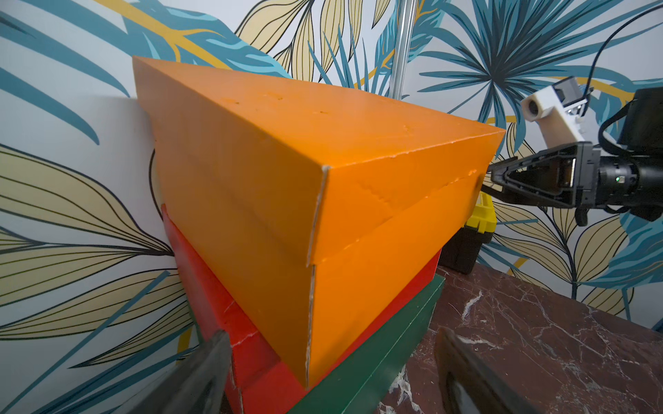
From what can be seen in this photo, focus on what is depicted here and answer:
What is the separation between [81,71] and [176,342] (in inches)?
14.26

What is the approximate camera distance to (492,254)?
711mm

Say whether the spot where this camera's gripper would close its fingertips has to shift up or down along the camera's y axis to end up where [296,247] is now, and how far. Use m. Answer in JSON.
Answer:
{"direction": "up", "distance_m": 0.035}

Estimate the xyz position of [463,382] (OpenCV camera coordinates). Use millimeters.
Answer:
(43, 53, 75)

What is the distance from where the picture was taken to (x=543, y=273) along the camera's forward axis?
64.6 cm

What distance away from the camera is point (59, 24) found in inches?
8.22

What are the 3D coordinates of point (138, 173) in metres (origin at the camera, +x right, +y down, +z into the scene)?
(-0.234, -0.037, 0.282)

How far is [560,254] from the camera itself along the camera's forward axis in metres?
0.613

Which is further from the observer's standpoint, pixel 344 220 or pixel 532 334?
pixel 532 334

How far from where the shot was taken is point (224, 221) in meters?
0.142

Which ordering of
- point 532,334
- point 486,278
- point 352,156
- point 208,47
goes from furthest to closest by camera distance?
point 486,278 → point 532,334 → point 208,47 → point 352,156

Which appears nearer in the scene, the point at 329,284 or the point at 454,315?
the point at 329,284

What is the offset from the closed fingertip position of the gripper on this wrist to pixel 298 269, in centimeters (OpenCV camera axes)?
(-1.4, -2.6, 0.2)

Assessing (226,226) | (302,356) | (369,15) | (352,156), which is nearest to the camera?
(352,156)

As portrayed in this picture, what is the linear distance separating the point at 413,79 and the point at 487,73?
193mm

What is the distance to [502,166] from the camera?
0.274 m

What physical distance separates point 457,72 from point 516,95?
156 millimetres

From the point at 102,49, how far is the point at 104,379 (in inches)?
14.81

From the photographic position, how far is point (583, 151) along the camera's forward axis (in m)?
0.238

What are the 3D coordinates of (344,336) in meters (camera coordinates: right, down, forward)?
(0.008, 0.074, 0.140)

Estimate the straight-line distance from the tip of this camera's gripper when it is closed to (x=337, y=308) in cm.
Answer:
2.5

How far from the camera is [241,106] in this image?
0.377 feet

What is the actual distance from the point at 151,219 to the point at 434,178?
1.122 ft

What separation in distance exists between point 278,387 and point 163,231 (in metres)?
0.252

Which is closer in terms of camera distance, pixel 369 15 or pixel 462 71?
pixel 369 15

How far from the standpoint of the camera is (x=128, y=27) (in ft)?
0.802

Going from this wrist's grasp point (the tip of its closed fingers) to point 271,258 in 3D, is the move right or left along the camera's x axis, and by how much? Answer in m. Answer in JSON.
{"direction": "left", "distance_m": 0.028}
